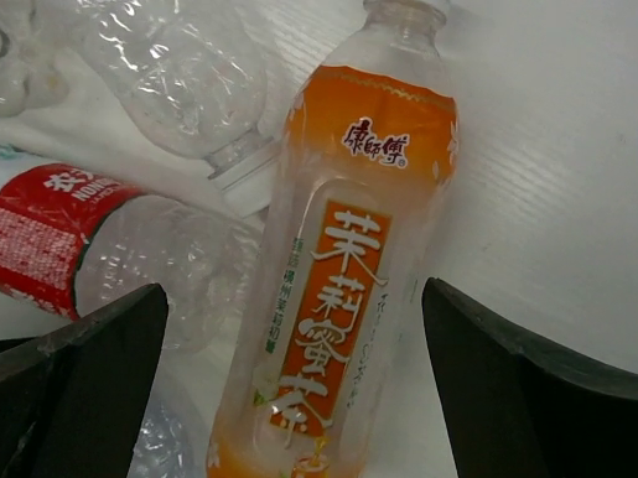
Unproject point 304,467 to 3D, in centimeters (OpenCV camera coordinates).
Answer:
(-0.5, 8.0, 17.2)

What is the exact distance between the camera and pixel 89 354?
98mm

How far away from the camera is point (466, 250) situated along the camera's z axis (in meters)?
0.209

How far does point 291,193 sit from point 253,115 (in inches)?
2.03

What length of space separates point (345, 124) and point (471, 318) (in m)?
0.075

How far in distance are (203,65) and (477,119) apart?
11.3cm

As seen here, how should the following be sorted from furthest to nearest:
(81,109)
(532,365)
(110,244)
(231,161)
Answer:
(81,109) > (231,161) > (110,244) > (532,365)

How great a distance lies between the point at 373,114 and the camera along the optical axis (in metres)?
0.154

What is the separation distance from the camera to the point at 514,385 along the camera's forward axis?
8.5cm

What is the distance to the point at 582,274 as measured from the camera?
0.655 ft

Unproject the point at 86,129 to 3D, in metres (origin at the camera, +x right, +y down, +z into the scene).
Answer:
(-0.117, -0.055, 0.241)

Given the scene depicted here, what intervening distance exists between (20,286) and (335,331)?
12.4cm

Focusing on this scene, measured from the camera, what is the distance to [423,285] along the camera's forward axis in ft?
0.703

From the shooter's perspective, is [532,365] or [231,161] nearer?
[532,365]

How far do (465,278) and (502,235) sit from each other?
0.023m

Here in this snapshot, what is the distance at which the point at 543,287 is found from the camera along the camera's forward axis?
20.4cm

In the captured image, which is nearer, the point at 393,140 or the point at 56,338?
the point at 56,338

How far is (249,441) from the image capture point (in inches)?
6.91

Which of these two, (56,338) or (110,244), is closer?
(56,338)

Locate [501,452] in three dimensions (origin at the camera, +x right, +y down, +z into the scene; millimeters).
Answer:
(34, 40, 91)

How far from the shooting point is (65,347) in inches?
3.67

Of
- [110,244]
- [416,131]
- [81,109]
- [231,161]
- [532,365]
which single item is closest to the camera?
[532,365]

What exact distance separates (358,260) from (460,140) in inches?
3.11
